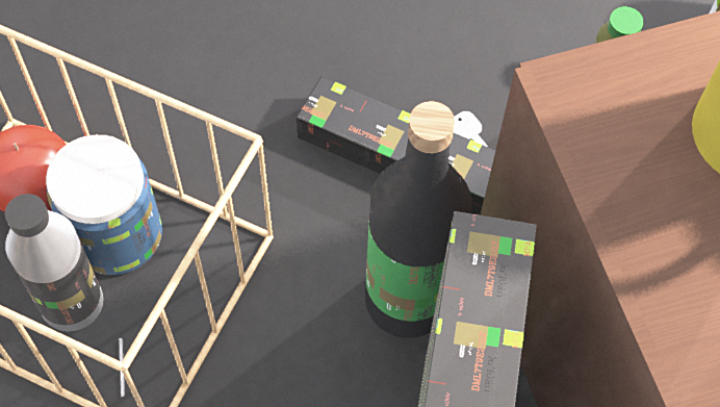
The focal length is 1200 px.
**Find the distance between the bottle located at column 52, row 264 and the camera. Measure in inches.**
36.6

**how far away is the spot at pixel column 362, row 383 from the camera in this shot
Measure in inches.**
40.3

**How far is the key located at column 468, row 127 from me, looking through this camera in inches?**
44.8

